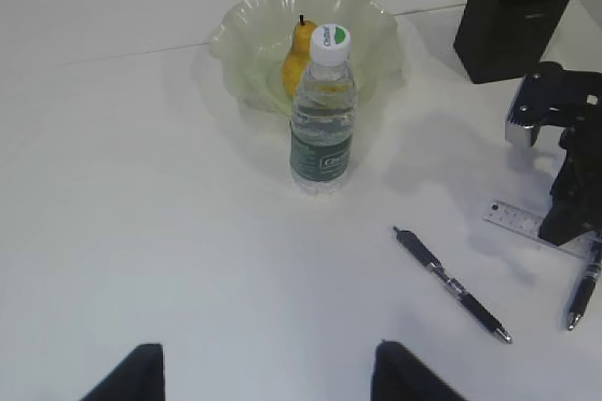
the bottle forward distance from tips along the tool axis: 14.7 inches
sideways offset of the bottle from fingertips: Right by 2.1 inches
